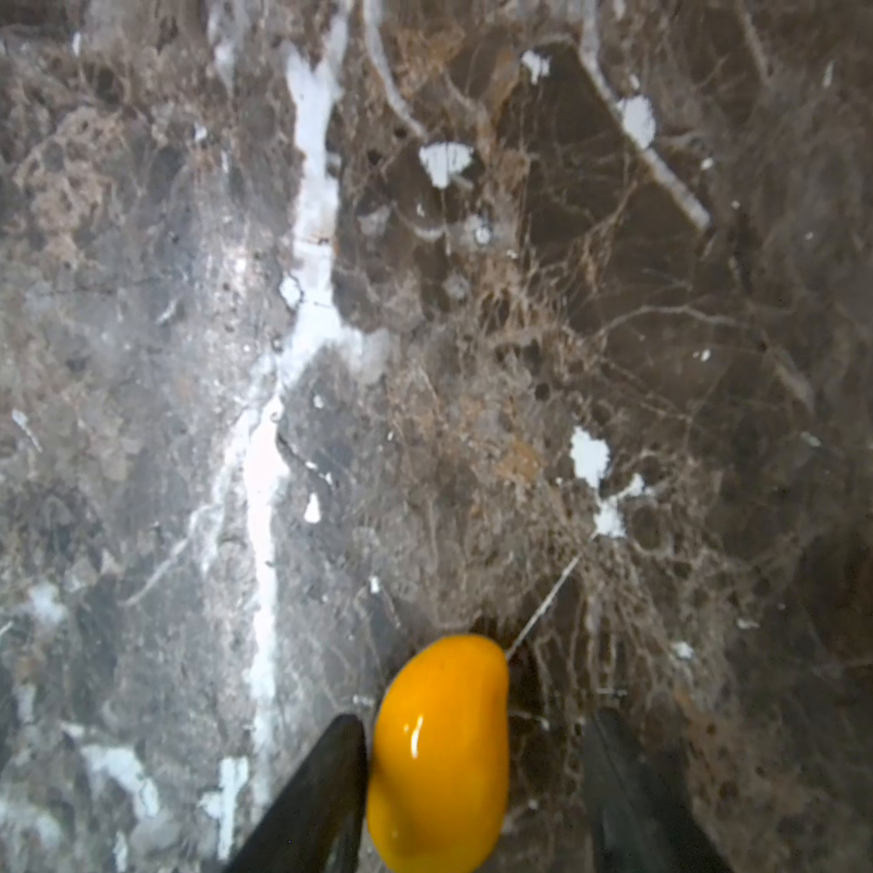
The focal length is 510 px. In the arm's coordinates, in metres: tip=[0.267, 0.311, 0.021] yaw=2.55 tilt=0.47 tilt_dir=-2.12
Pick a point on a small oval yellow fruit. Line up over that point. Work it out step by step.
Small oval yellow fruit: pixel (440, 768)
Spot straight below the gripper: (469, 736)
Offset right in the image ≈ -0.004 m
Offset up in the image ≈ -0.001 m
Image right, in the arm's axes = (cos(yaw), sin(yaw)) = (cos(2.55), sin(2.55)) = (-0.830, 0.558)
Image up, in the arm's axes = (-sin(yaw), cos(yaw)) = (-0.558, -0.830)
Move = offset right × image right + offset up × image up = -0.004 × (-0.830, 0.558) + (-0.001) × (-0.558, -0.830) = (0.004, -0.001) m
New position = tip + move = (0.267, 0.311) + (0.004, -0.001) = (0.271, 0.310) m
Distance to move = √(0.004² + (-0.001)²) = 0.004 m
Lined up already (within 0.02 m)? 0.004 < 0.02, so yes
